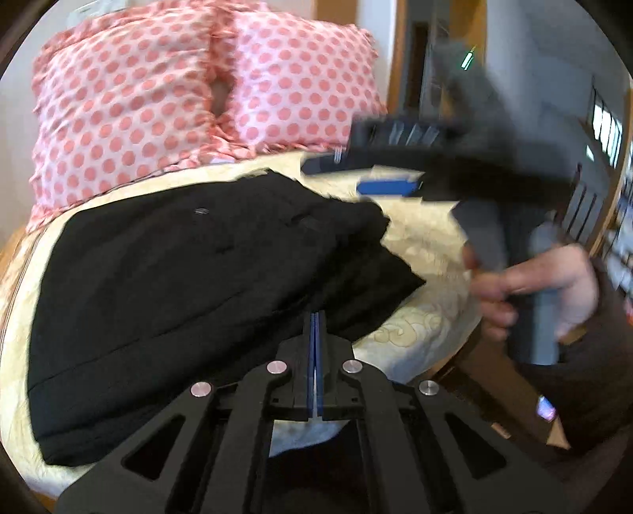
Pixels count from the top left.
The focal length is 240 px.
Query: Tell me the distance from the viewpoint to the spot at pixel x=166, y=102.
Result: About 33.7 centimetres.
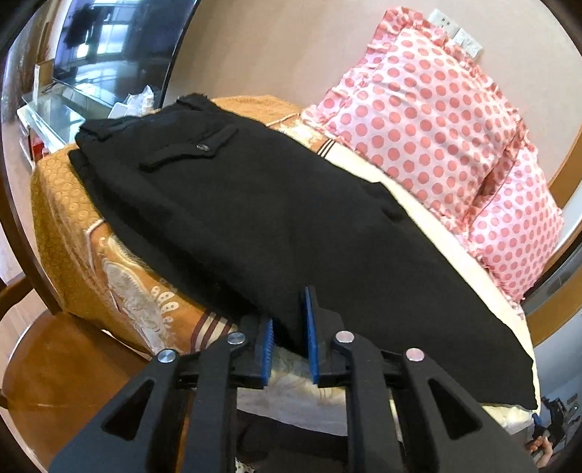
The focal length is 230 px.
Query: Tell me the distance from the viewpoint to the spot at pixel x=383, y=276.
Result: About 17.9 centimetres.
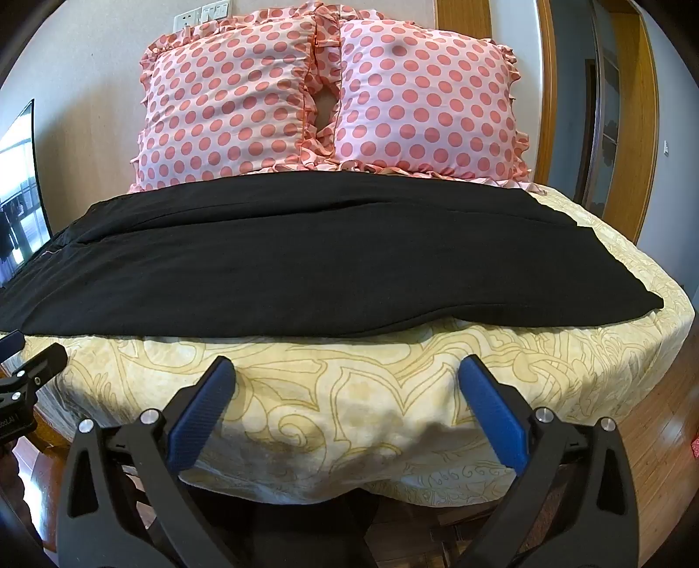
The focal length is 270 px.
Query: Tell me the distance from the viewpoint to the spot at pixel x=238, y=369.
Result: About 11.3 centimetres.
